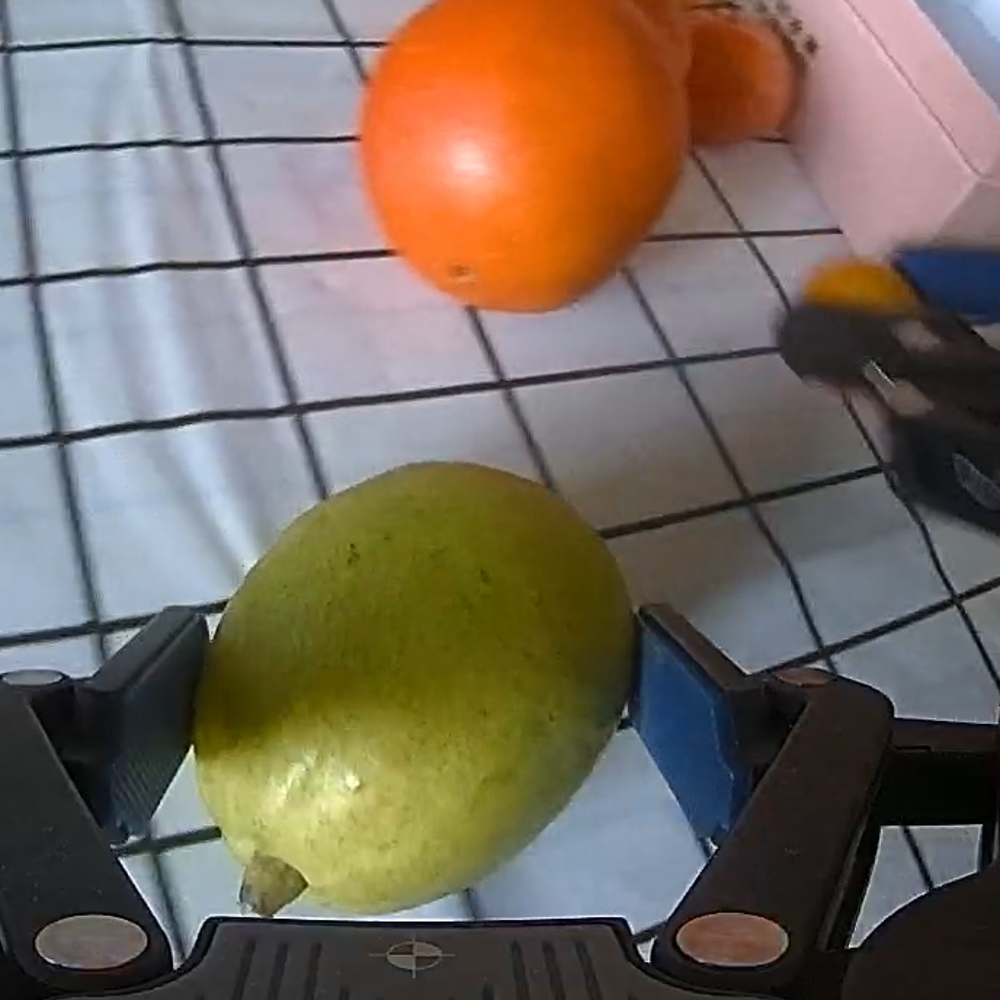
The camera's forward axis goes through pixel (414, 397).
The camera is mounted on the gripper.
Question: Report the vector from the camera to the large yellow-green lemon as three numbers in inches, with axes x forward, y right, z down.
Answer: (4.5, 0.0, 1.3)

